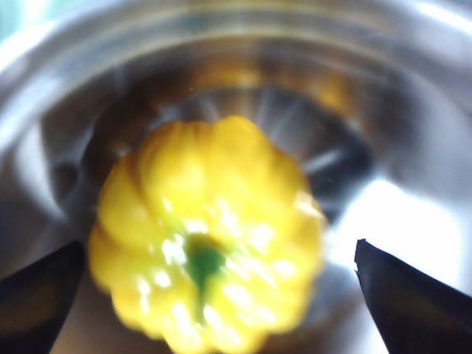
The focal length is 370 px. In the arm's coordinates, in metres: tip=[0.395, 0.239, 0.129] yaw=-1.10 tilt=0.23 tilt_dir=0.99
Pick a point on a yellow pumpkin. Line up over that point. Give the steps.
Yellow pumpkin: pixel (208, 230)
Where the gripper would land: (221, 252)
Gap right in the image ≈ -0.004 m
Gap up in the image ≈ 0.009 m
Image right, in the arm's axes = (cos(yaw), sin(yaw)) = (cos(-1.10), sin(-1.10)) = (0.454, -0.891)
Image up, in the arm's axes = (-sin(yaw), cos(yaw)) = (0.891, 0.454)
Move = gap right · image right + gap up · image up = -0.004 · (0.454, -0.891) + 0.009 · (0.891, 0.454) = (0.006, 0.008) m
Goal = tip + move = (0.395, 0.239) + (0.006, 0.008) = (0.401, 0.247) m
Distance to move = √(0.006² + 0.008²) = 0.010 m
Lined up before moving (within 0.02 m)? 0.010 < 0.02, so yes
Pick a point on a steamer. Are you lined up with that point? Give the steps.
Steamer: pixel (197, 4)
Where the gripper would land: (221, 252)
Gap right in the image ≈ -0.016 m
Gap up in the image ≈ 0.088 m
Image right, in the arm's axes = (cos(yaw), sin(yaw)) = (cos(-1.10), sin(-1.10)) = (0.454, -0.891)
Image up, in the arm's axes = (-sin(yaw), cos(yaw)) = (0.891, 0.454)
Move = gap right · image right + gap up · image up = -0.016 · (0.454, -0.891) + 0.088 · (0.891, 0.454) = (0.071, 0.054) m
Goal = tip + move = (0.395, 0.239) + (0.071, 0.054) = (0.466, 0.293) m
Distance to move = √(0.071² + 0.054²) = 0.089 m
Lined up (within 0.02 m)? 0.089 ≥ 0.02, so no
